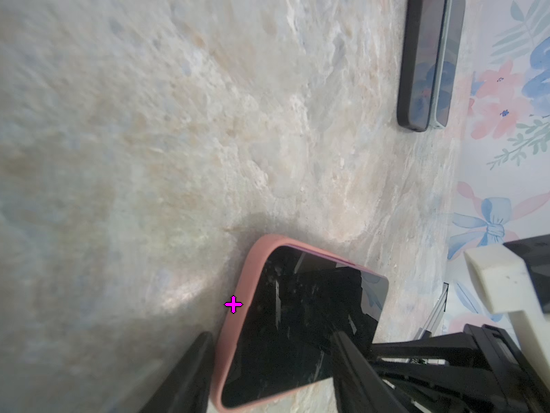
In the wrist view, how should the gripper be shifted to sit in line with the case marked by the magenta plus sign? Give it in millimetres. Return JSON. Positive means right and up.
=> {"right_mm": -15, "up_mm": 10}
